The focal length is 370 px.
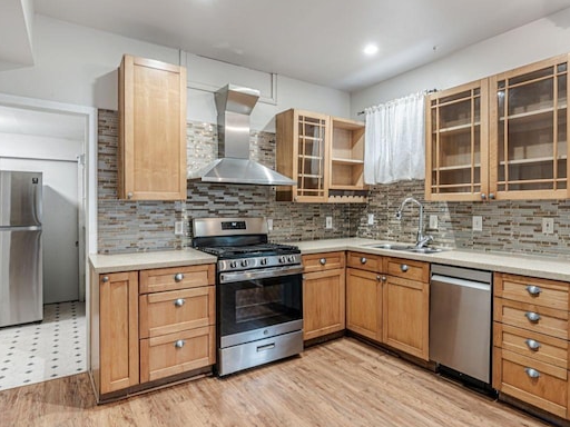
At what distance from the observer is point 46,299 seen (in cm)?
501

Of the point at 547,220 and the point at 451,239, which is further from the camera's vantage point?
the point at 451,239

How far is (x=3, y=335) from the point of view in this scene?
3.81 m

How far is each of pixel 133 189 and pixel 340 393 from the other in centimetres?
203

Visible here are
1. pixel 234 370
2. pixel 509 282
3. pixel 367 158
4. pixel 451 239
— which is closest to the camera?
pixel 509 282

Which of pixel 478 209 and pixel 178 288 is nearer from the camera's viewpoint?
pixel 178 288

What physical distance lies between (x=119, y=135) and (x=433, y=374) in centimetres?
296

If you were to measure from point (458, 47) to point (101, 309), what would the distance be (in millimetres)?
3360

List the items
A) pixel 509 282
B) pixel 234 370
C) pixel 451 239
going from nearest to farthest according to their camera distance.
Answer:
pixel 509 282 → pixel 234 370 → pixel 451 239

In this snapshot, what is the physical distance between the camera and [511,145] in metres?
2.59

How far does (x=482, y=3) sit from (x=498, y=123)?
2.64ft

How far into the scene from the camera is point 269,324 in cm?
295

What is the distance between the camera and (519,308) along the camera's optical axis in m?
2.24

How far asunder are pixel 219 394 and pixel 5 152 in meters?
4.46

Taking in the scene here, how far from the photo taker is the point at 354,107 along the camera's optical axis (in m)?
4.29

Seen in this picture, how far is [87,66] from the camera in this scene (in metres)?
2.81

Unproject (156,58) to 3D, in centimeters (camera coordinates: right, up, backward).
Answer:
(-107, 129, -308)

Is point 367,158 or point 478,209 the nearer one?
point 478,209

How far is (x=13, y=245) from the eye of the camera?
4.08 meters

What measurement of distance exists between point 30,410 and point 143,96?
7.19 ft

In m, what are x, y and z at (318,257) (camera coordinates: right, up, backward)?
(0.30, -0.39, -3.30)

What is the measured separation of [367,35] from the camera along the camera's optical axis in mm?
2872

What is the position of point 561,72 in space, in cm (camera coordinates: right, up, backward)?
(174, 89, -229)
